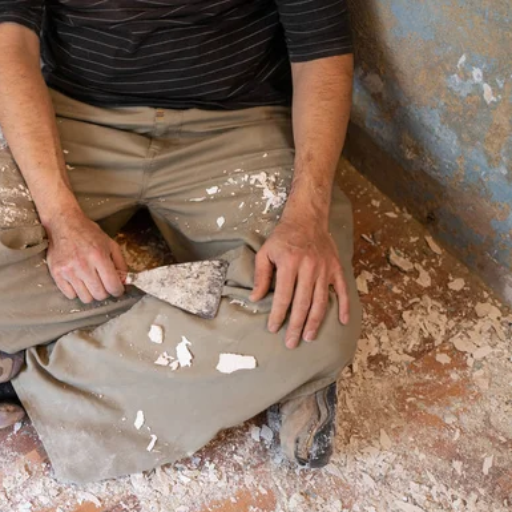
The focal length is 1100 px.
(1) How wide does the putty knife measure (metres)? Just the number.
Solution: 0.06
